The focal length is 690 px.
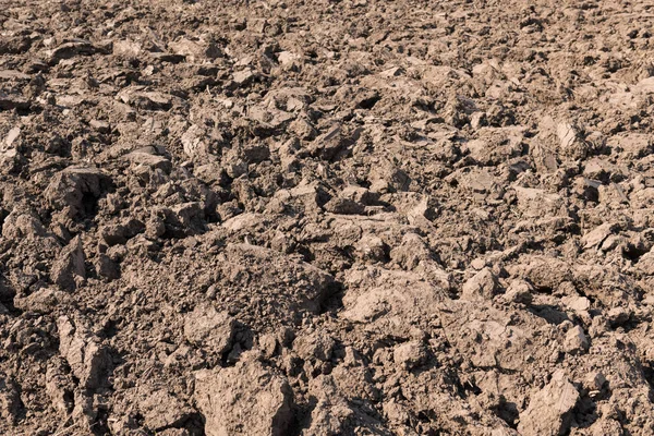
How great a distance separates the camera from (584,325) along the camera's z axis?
113 inches

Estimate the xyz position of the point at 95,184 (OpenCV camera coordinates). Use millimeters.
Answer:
(-1226, -176, 3641)

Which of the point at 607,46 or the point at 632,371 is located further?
the point at 607,46

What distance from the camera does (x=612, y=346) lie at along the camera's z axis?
274cm

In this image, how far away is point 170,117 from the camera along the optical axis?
4406 millimetres

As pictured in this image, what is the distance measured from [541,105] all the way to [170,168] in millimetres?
2572

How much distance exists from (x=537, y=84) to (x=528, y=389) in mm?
2967

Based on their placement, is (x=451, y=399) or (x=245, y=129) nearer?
(x=451, y=399)

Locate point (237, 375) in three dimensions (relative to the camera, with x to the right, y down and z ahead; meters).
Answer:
(-0.34, 0.59, 2.57)

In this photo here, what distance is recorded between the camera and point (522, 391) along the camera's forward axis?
2.62 meters

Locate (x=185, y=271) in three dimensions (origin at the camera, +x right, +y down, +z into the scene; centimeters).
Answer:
(-64, 24, 310)

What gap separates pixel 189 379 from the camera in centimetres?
266

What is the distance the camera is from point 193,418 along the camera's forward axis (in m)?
2.55

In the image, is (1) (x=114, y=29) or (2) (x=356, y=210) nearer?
(2) (x=356, y=210)

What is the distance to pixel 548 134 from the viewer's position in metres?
4.26

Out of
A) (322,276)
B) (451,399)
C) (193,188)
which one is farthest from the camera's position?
(193,188)

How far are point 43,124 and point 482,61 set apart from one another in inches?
129

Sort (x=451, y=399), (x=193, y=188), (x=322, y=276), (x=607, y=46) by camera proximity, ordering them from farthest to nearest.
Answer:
(x=607, y=46), (x=193, y=188), (x=322, y=276), (x=451, y=399)

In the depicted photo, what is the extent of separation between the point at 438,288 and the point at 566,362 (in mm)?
617

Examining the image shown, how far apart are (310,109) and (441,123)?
0.87 metres

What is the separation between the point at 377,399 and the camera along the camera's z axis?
2.60m

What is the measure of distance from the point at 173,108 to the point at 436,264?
223 cm

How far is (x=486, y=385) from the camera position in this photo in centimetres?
266
